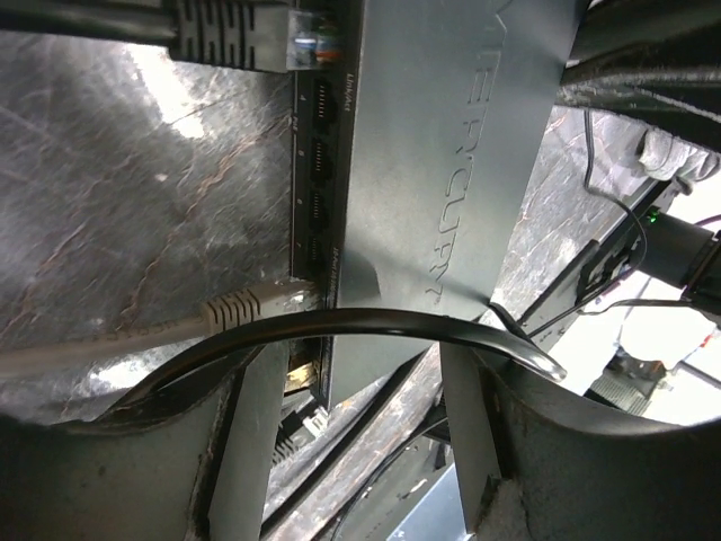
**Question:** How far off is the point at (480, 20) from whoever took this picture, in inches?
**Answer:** 4.5 in

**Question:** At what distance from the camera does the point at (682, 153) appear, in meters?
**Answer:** 0.349 m

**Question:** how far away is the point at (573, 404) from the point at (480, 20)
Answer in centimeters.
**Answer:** 9.6 cm

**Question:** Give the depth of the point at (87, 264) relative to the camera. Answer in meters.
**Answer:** 0.100 m

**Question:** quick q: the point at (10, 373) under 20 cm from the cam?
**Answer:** yes

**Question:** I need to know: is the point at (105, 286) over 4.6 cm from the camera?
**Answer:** yes

